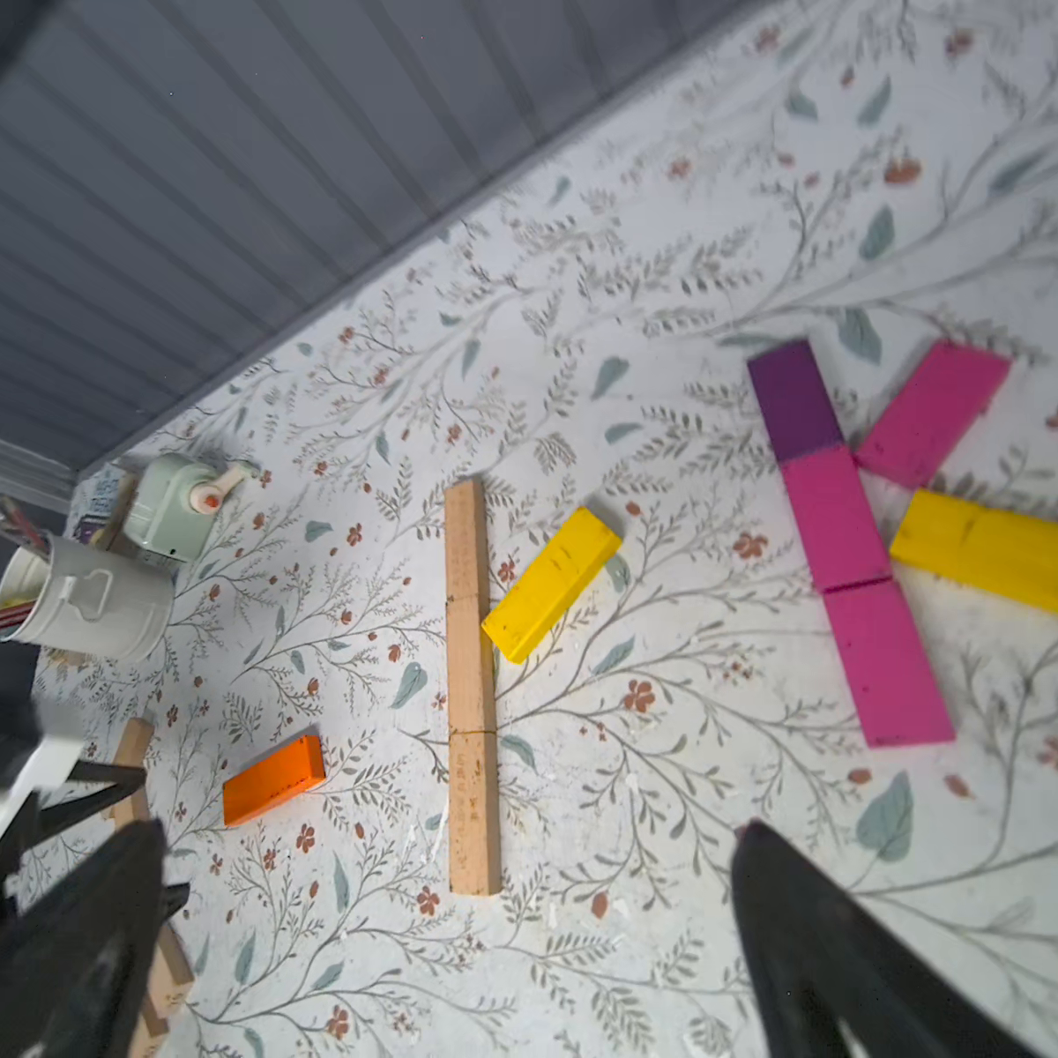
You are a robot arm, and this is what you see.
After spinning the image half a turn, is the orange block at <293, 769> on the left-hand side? no
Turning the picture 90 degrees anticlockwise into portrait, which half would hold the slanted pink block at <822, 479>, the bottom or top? top
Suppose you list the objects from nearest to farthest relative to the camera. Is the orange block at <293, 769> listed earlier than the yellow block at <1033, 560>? no
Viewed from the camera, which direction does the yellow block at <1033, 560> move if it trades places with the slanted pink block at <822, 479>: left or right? left
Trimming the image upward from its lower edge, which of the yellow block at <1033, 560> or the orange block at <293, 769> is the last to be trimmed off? the yellow block
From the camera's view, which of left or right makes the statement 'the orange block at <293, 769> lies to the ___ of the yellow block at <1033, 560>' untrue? right
